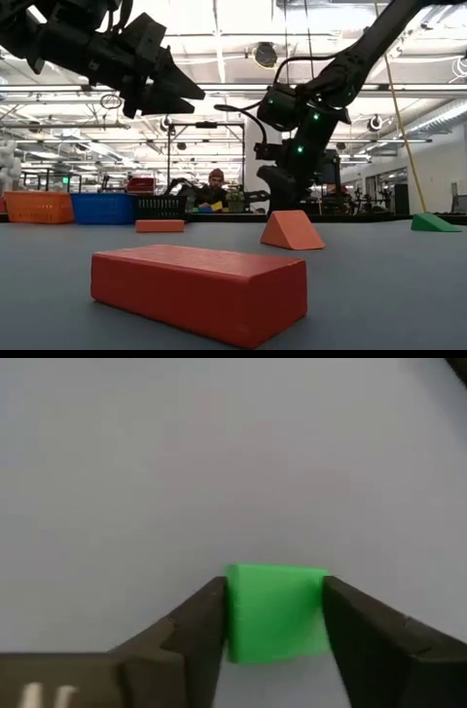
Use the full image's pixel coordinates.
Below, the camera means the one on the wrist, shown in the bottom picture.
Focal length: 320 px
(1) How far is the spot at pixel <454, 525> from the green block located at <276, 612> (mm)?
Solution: Approx. 94 millimetres.
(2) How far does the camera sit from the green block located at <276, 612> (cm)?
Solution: Approx. 9.7 centimetres.
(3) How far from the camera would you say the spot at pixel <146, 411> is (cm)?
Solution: Approx. 13.1 centimetres.
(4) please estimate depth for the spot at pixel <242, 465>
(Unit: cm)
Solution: Approx. 13.0 centimetres.
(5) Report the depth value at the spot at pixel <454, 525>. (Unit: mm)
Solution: Approx. 132 millimetres.
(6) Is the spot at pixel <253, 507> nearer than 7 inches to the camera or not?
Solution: Yes.
